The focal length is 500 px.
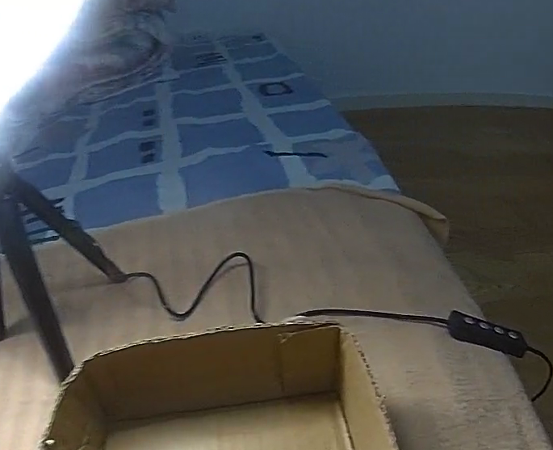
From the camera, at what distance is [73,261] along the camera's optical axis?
1.580 ft

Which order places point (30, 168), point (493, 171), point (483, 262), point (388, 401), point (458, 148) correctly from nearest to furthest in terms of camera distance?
point (388, 401)
point (30, 168)
point (483, 262)
point (493, 171)
point (458, 148)

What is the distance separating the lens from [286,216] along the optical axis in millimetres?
511

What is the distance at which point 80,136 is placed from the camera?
33.37 inches

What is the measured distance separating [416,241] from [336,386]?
21.1 centimetres

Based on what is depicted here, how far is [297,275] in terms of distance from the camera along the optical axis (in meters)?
0.43

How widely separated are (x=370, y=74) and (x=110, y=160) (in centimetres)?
118.8

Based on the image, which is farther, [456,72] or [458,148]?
[456,72]

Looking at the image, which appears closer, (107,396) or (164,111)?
(107,396)

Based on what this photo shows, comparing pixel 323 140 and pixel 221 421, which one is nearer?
pixel 221 421

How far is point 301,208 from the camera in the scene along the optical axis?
0.53 m

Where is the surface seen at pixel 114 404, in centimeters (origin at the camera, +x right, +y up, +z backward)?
(-10.4, -11.3, -29.1)

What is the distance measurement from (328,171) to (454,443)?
387mm

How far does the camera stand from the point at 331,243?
468 mm

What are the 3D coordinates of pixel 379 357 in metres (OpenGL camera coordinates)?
(0.076, -0.092, -0.346)

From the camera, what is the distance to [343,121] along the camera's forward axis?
0.76 meters

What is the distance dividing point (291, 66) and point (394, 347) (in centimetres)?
84.1

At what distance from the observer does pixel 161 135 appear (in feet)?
2.58

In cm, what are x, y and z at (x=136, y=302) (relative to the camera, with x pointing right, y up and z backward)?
(-12.2, -6.6, -41.9)

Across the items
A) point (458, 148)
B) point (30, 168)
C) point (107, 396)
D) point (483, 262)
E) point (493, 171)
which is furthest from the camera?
point (458, 148)

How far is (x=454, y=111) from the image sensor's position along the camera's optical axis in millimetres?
1704

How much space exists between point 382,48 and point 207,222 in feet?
4.43

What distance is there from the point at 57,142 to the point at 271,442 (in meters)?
0.75
